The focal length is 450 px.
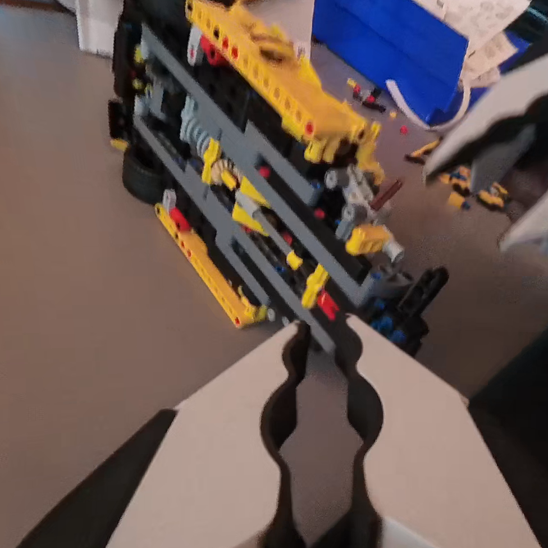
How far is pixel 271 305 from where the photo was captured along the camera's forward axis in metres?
0.241

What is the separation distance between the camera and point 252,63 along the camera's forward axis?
21.7 cm

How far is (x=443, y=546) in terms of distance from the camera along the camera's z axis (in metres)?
0.058

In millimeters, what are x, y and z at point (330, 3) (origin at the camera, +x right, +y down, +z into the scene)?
(87, -348, 688)

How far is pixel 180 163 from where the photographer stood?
0.939ft

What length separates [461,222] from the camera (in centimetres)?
45.2

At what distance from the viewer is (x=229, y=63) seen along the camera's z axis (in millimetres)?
239

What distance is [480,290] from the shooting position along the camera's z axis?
37.2 cm

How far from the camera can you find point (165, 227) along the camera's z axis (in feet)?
1.028

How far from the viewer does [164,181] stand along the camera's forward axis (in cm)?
31.1
